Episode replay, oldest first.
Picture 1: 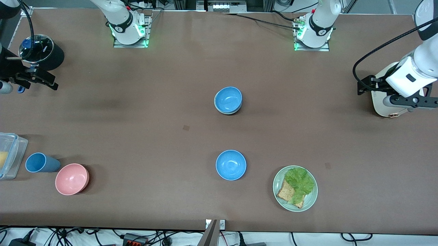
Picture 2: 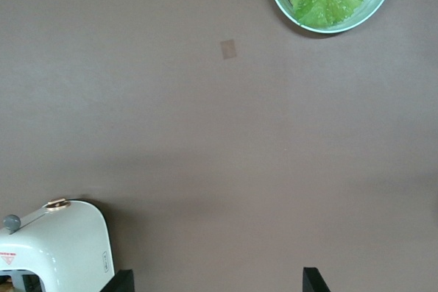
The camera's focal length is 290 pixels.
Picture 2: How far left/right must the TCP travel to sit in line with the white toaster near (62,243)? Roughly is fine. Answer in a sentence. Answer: The side offset from the fingertips to the white toaster near (62,243) works out to 10in left.
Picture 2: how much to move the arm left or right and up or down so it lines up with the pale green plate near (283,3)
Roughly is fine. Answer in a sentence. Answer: Centering the claw on the pale green plate near (283,3) means moving it 3in right and 12in up.
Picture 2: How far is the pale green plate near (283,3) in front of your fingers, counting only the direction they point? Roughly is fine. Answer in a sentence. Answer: Along where the gripper points, the separation between its tips and the pale green plate near (283,3) is 12in.
